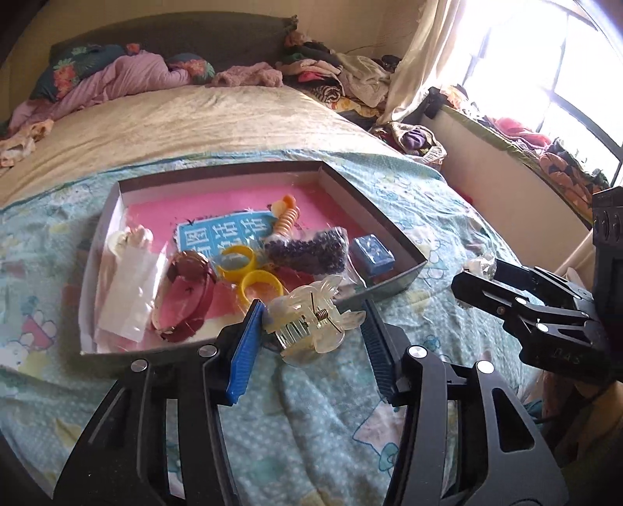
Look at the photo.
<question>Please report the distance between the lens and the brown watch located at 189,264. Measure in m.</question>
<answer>Estimated at 0.170 m.</answer>
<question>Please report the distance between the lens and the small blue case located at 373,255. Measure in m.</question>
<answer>Estimated at 0.226 m.</answer>
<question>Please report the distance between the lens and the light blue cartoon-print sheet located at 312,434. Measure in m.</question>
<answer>Estimated at 0.127 m.</answer>
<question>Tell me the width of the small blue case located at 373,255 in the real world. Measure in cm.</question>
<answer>The small blue case located at 373,255: about 4.4 cm.</answer>
